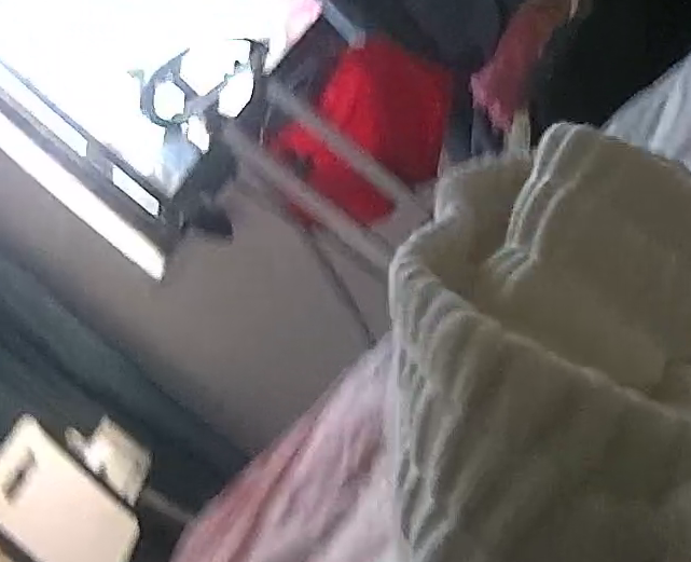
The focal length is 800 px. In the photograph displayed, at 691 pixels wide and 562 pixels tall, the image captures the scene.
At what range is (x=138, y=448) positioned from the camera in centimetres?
204.9

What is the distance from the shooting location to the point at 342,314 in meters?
1.967

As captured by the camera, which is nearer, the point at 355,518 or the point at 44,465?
the point at 355,518

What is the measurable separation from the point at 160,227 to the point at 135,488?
0.655 m

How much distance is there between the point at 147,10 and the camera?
6.059 feet

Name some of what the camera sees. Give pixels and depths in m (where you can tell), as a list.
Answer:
- cluttered desk (52, 526): 1.534 m
- bunched white ribbed sock (579, 362)

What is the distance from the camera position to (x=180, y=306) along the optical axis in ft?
6.757

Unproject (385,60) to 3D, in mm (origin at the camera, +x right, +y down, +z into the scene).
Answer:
(60, -393, 1405)

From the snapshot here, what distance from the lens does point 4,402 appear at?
2.082 metres

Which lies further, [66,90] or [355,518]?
[66,90]

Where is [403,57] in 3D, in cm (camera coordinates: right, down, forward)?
(9.2, -40.2, 141.1)

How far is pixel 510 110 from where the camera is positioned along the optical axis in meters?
1.430

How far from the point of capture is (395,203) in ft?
4.873

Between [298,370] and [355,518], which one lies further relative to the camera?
[298,370]

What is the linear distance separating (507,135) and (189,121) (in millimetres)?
618

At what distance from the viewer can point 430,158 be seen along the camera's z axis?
1.478 meters

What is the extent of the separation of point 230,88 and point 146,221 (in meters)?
0.826

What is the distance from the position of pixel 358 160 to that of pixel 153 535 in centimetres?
104.3
